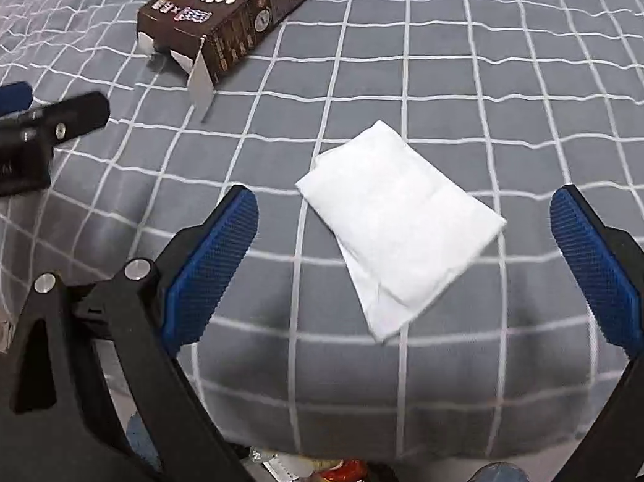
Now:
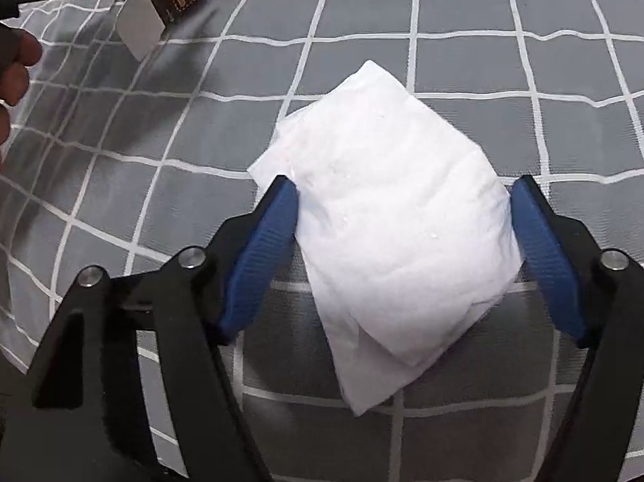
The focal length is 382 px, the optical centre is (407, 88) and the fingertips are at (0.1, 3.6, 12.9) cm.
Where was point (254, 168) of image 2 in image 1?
[299, 187]
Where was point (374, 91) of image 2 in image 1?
[383, 140]
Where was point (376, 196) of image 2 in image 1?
[387, 207]
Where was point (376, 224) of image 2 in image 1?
[387, 225]
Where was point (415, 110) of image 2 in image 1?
[411, 154]
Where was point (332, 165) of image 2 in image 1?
[356, 187]
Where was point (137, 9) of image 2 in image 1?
[199, 72]
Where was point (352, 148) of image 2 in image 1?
[370, 177]
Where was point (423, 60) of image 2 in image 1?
[412, 116]
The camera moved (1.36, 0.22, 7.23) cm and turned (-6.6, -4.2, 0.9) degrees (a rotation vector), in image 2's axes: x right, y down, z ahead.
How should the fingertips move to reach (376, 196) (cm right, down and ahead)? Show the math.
Same point in image 1: (387, 207)
Lens distortion: small
Without the rotation = (387, 207) rotated by (6.6, 4.2, -0.9) degrees = (417, 160)
Shift in x = 417 - 376 = 41 px
Pixels from centre = 417 - 407 = 10 px
Depth = (focal length * move right - pixels from centre * move ahead) / shift = (382 * 1.36 - 10 * 7.23) / 41 = (519.52 - 72.3) / 41 = 447.22 / 41 = 10.9 cm
Right of the camera = (x - centre x) * depth / focal length = (376 - 407) * 10.9 / 382 = -0.9 cm
Down from the camera = (y - centre y) * depth / focal length = (196 - 88) * 10.9 / 382 = 3.1 cm
From the fingertips = (right, down, depth) - fingertips = (-0.9, 3.1, 10.9) - (0.1, 3.6, 12.9) = (-1.0, -0.5, -2.0) cm
Is that point where the fingertips would close? yes
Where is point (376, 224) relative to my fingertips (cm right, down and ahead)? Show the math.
Same point in image 1: (387, 225)
Lens distortion: small
Without the rotation = (387, 225) rotated by (6.6, 4.2, -0.9) degrees = (417, 177)
Shift in y = 177 - 224 = -47 px
Pixels from centre = 177 - 88 = 89 px
Depth = (focal length * move down - pixels from centre * move ahead) / shift = (382 * 0.22 - 89 * 7.23) / (-47) = (84.04 - 643.47) / (-47) = -559.43 / (-47) = 11.9 cm
Right of the camera ≈ -1.0 cm
Down from the camera ≈ 4.5 cm
From the fingertips = (right, down, depth) - fingertips = (-1.0, 4.5, 11.9) - (0.1, 3.6, 12.9) = (-1.1, 0.9, -1.0) cm
Is that point where the fingertips would close? yes
